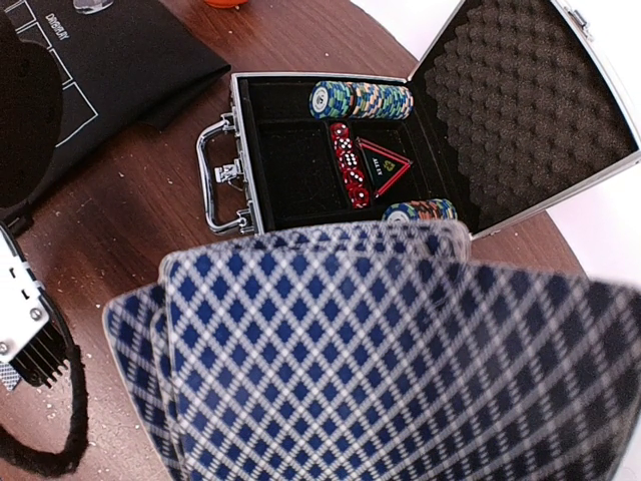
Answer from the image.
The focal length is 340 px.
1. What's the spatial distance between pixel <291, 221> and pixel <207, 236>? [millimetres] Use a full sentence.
The distance of pixel <291, 221> from pixel <207, 236> is about 73mm.
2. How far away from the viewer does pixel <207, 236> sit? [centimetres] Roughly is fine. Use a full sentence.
The camera sees pixel <207, 236> at a depth of 28cm.
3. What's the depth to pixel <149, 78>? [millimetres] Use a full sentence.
In this image, the depth of pixel <149, 78> is roughly 279mm.
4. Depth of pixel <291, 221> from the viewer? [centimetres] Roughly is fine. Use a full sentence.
The camera is separated from pixel <291, 221> by 28cm.
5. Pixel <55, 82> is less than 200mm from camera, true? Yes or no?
Yes.
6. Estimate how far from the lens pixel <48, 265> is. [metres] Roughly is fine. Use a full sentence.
Pixel <48, 265> sits 0.22m from the camera.
